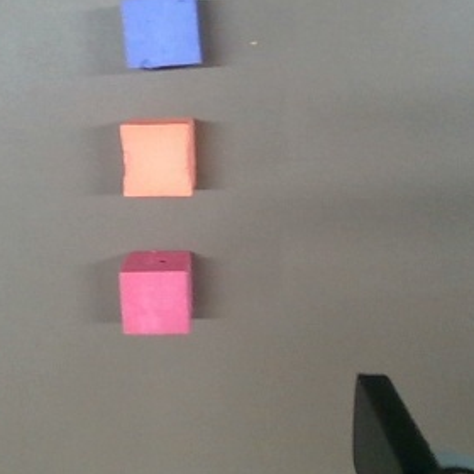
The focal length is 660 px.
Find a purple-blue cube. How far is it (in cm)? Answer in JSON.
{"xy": [161, 38], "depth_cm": 54.8}
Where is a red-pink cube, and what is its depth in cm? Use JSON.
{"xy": [154, 278], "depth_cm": 58.4}
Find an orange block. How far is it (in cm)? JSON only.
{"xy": [158, 146], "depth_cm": 56.7}
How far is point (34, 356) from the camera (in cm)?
65.9
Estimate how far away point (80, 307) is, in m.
0.65
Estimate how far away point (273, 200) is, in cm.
62.8
